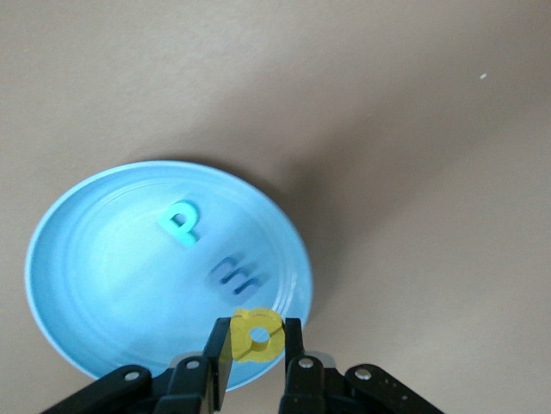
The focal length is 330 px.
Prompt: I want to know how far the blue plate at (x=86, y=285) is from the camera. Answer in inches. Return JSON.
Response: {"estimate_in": 9.9}

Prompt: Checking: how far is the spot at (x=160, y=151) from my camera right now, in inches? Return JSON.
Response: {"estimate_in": 9.0}

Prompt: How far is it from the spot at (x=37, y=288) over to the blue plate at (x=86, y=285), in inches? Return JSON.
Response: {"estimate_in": 1.2}

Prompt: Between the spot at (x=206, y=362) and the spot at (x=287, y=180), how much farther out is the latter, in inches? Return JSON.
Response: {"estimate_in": 4.9}

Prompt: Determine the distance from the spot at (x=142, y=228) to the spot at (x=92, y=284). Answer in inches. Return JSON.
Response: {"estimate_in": 2.4}

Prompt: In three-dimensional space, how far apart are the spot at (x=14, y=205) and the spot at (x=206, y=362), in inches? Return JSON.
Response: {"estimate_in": 8.1}

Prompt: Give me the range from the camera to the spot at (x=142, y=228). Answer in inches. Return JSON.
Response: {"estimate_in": 9.5}

